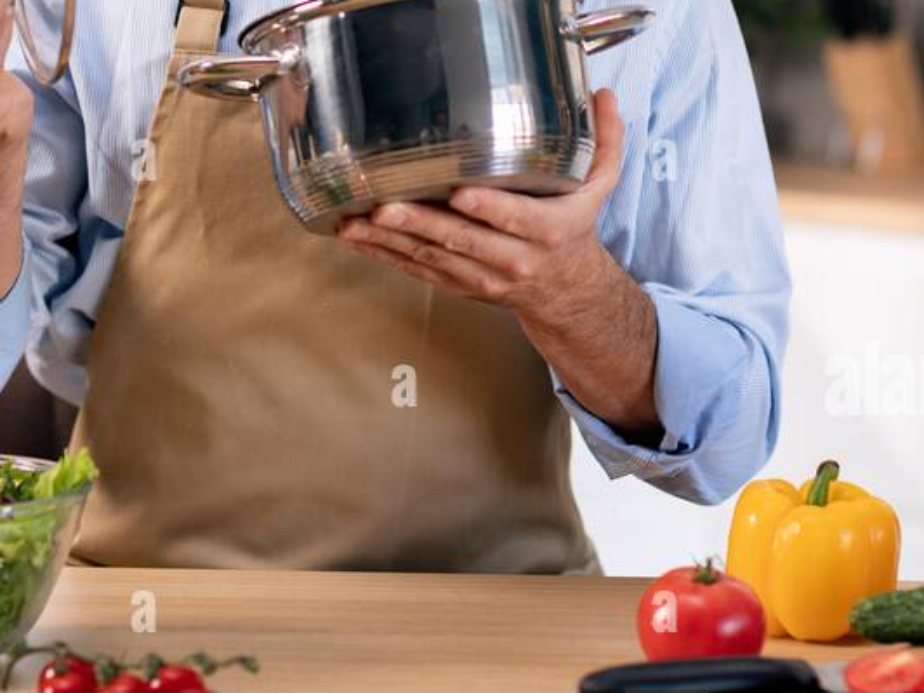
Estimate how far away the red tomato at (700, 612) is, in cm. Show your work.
Opposite edges: (635, 616), (765, 616)
True size ≈ 7.7 cm
Apparent size = 765 − 635 = 130 px
Focal length ≈ 2540 px
Distance from the camera = focal length × true size ÷ apparent size = 2540 × 7.7 ÷ 130 = 150.4 cm
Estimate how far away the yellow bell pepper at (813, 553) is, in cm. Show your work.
Opposite edges: (824, 460), (823, 644)
True size ≈ 11.6 cm
Apparent size = √((824 − 823)² + (644 − 460)²) = 184 px
Distance from the camera = focal length × true size ÷ apparent size = 2540 × 11.6 ÷ 184 = 160.1 cm
